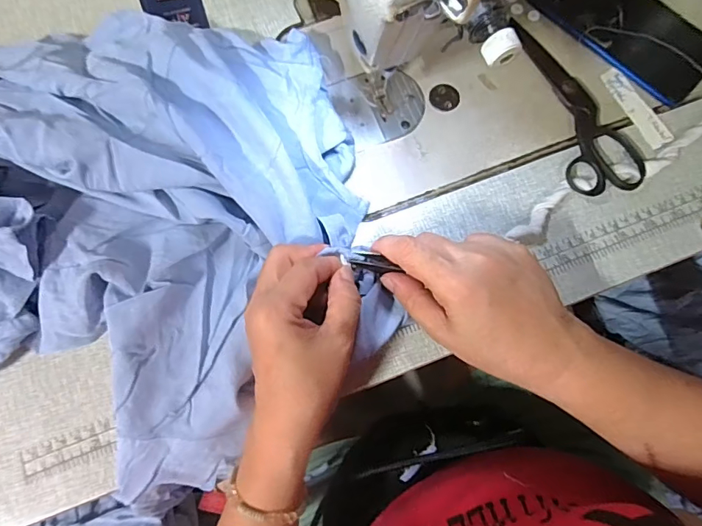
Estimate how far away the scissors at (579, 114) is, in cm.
38.2
